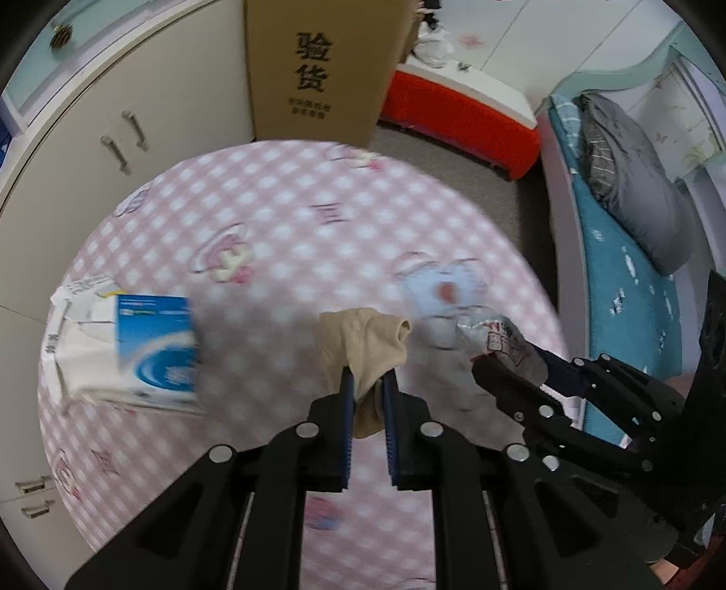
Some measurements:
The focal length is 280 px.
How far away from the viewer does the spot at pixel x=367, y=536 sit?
16.1 cm.
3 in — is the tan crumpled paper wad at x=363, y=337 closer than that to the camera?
No.
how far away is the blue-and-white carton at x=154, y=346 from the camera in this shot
14.3 cm.
